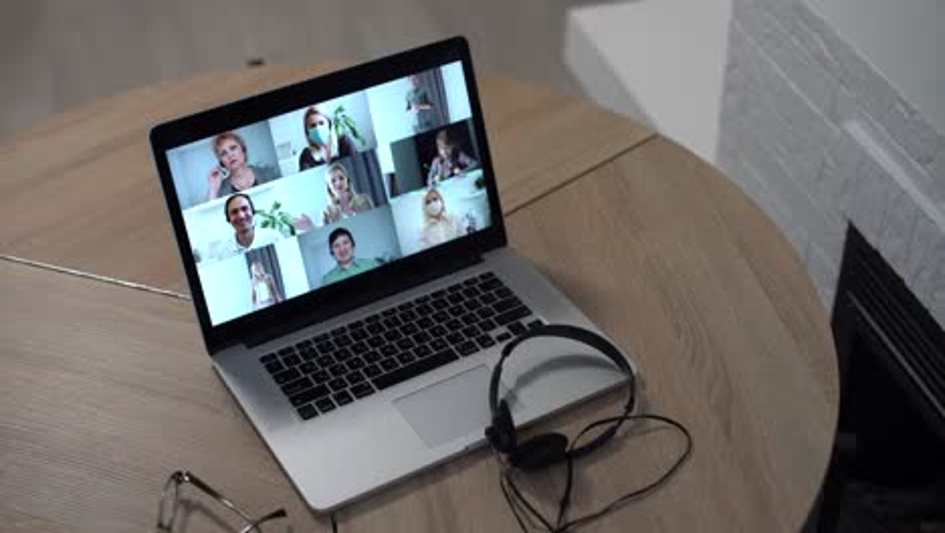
How long is the headphone ear cup at (x=540, y=451)?
0.06 m
Does the silver laptop measure wider than 0.7 m across?
nope
I'm curious how wide the black headphones at (x=552, y=441) is.
0.15 m
For this image, determine the depth of the black headphones at (x=552, y=441).
2.01 m
What length does the black screen bezel have?
0.37 m
wondering how long the laptop keyboard is
0.28 m
